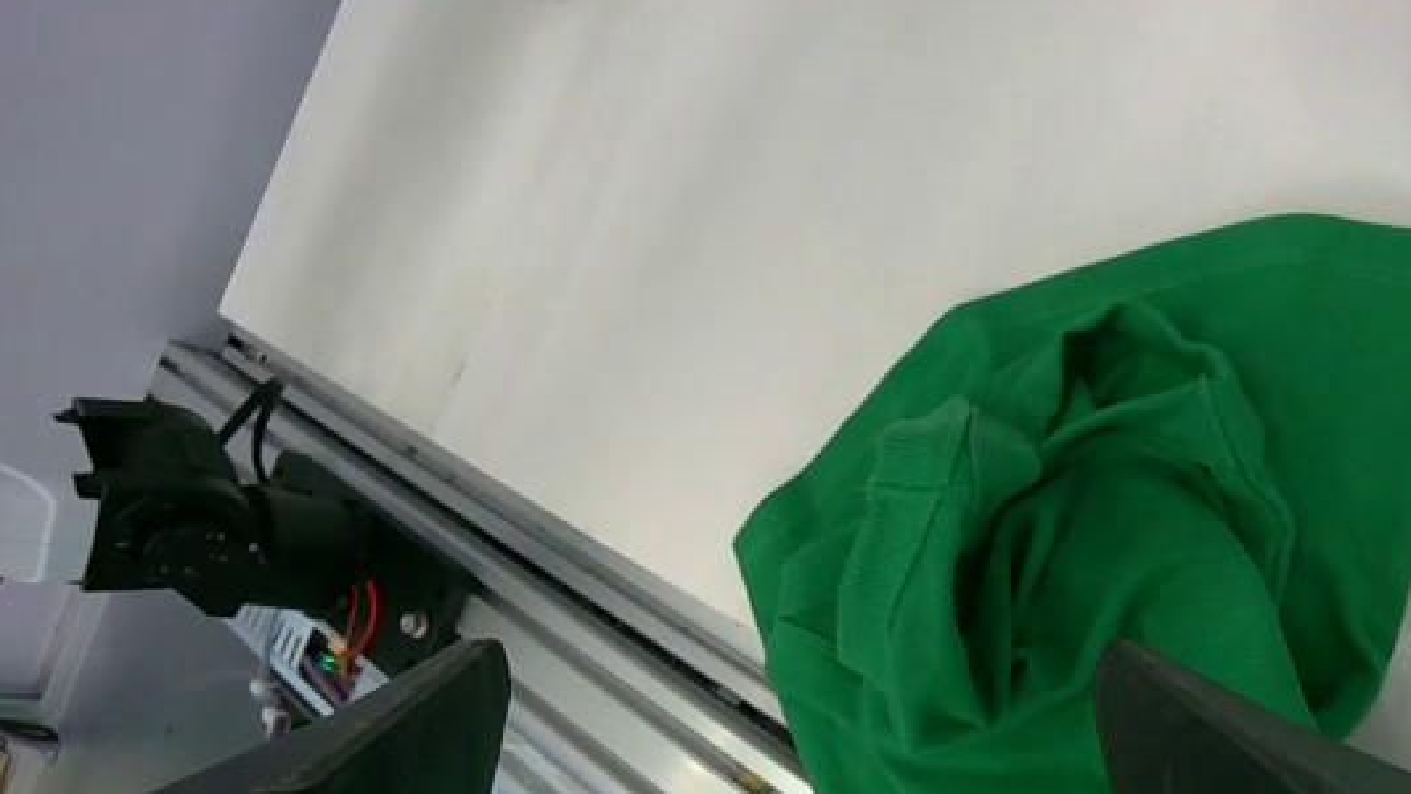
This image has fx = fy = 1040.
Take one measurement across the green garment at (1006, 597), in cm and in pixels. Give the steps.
Physical span ≈ 22.6 cm
Opposite edges: (764, 505), (1350, 727)
Span in pixels = √((1350 - 764)² + (727 - 505)²) = 627 px
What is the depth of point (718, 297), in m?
0.47
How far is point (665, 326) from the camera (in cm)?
48.6
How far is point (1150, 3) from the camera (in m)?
0.38
